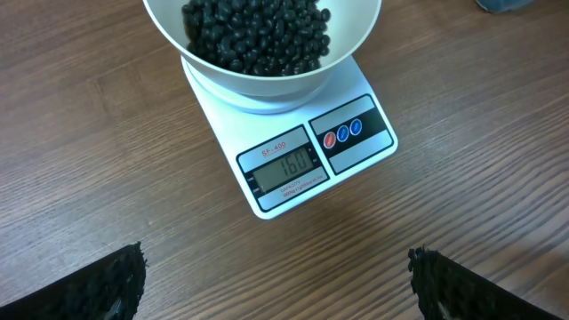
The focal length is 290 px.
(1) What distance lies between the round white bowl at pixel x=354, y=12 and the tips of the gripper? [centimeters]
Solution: 21.5cm
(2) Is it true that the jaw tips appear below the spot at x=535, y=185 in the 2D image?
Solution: yes
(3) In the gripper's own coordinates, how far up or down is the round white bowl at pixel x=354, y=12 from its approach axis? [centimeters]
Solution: up 7.8cm
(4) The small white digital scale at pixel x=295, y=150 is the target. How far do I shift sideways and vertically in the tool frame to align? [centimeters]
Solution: right 0.9cm, then down 3.3cm
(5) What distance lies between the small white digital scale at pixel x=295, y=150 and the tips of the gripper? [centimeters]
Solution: 16.7cm
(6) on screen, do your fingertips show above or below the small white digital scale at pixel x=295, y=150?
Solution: below
